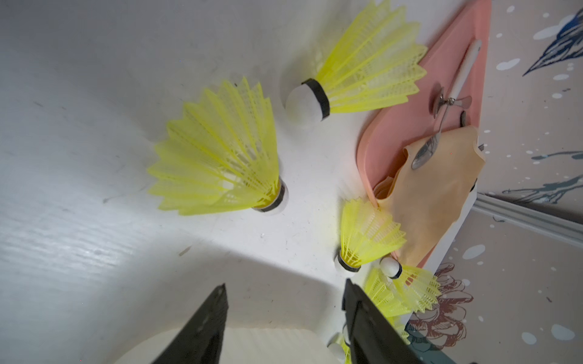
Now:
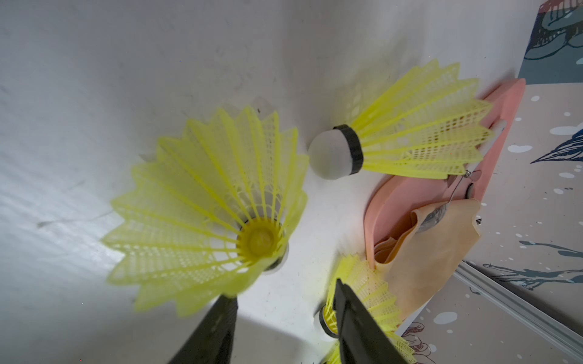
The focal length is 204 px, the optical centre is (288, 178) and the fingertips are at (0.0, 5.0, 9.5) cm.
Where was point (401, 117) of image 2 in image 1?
[351, 56]
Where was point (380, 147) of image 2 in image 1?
[340, 88]
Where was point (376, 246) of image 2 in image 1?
[376, 186]
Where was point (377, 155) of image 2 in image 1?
[339, 95]
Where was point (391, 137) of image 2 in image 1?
[347, 75]
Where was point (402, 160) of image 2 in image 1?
[360, 93]
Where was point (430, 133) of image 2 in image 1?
[378, 62]
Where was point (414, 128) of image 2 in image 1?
[363, 62]
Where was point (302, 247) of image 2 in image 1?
[305, 196]
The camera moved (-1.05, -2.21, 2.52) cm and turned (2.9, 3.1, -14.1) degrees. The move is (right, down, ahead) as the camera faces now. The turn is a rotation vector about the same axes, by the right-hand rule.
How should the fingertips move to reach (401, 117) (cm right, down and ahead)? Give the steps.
In image 1: (351, 56)
Lens distortion: small
Without the rotation = (351, 56) rotated by (-2.9, -3.1, 14.1) degrees = (363, 88)
Parallax in x = 363 - 401 = -38 px
Pixels from centre = 363 - 288 = 75 px
Depth = (focal length * move right - pixels from centre * move ahead) / parallax = (204 * (-1.05) - 75 * 2.52) / (-38) = (-214.2 - 189) / (-38) = -403.2 / (-38) = 10.6 cm
Right of the camera ≈ 5.9 cm
Down from the camera ≈ -3.0 cm
Offset = (right, down, depth) - fingertips = (5.9, -3.0, 10.6) - (0.0, 5.0, 9.5) = (5.9, -8.0, 1.1) cm
Would closing now pinch that exact spot? no
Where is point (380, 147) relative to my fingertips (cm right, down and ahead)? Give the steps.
In image 1: (340, 88)
Lens distortion: small
Without the rotation = (340, 88) rotated by (-2.9, -3.1, 14.1) degrees = (346, 115)
Parallax in x = 346 - 380 = -34 px
Pixels from centre = 346 - 288 = 58 px
Depth = (focal length * move right - pixels from centre * move ahead) / parallax = (204 * (-1.05) - 58 * 2.52) / (-34) = (-214.2 - 146.16) / (-34) = -360.36 / (-34) = 10.6 cm
Right of the camera = (x - centre x) * depth / focal length = (380 - 288) * 10.6 / 204 = 4.8 cm
Down from the camera = (y - centre y) * depth / focal length = (147 - 178) * 10.6 / 204 = -1.6 cm
Offset = (right, down, depth) - fingertips = (4.8, -1.6, 10.6) - (0.0, 5.0, 9.5) = (4.8, -6.6, 1.1) cm
Would closing now pinch that exact spot? no
